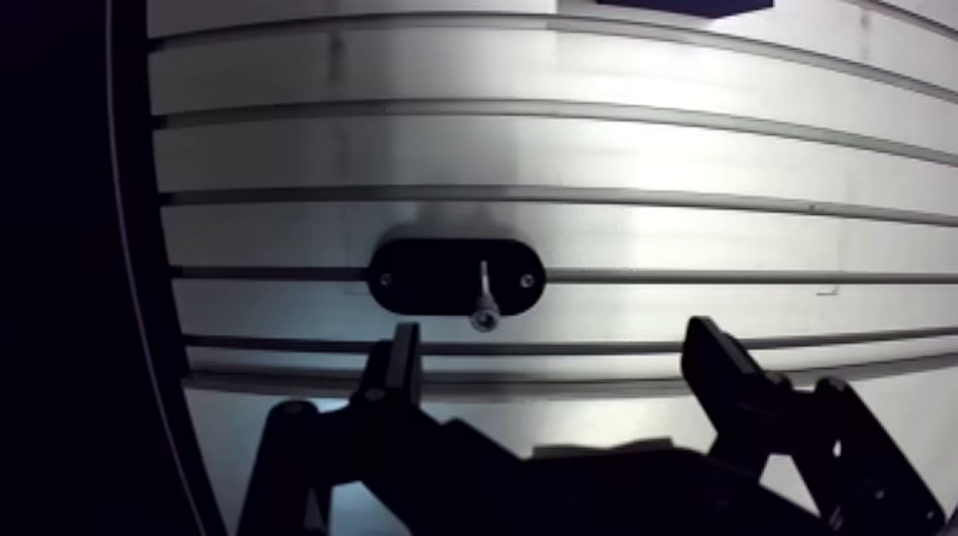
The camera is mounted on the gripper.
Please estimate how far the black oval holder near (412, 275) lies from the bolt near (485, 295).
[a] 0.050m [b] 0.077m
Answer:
a
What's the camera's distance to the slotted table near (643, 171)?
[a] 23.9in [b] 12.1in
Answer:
b
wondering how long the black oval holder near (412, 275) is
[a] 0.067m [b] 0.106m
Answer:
b
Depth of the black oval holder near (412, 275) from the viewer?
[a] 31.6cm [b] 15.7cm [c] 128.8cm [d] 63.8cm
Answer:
a
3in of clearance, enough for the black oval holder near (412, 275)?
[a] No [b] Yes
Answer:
b
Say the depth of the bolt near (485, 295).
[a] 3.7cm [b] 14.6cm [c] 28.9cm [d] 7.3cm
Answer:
c
